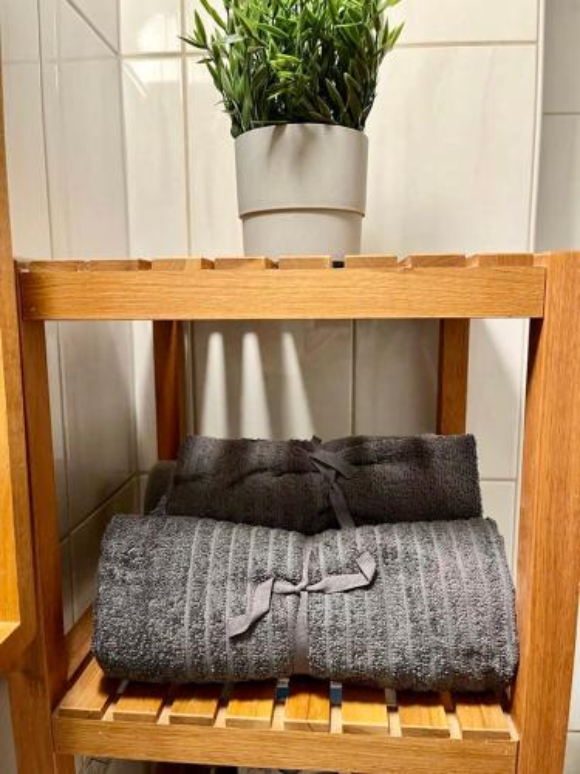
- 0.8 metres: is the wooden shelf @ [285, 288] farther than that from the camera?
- nope
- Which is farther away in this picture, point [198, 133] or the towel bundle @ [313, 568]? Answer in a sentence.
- Measured from the camera, the farther of point [198, 133] and the towel bundle @ [313, 568] is point [198, 133].
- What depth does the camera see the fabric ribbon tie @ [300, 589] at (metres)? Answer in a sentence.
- Measured from the camera, the fabric ribbon tie @ [300, 589] is 0.592 metres away.
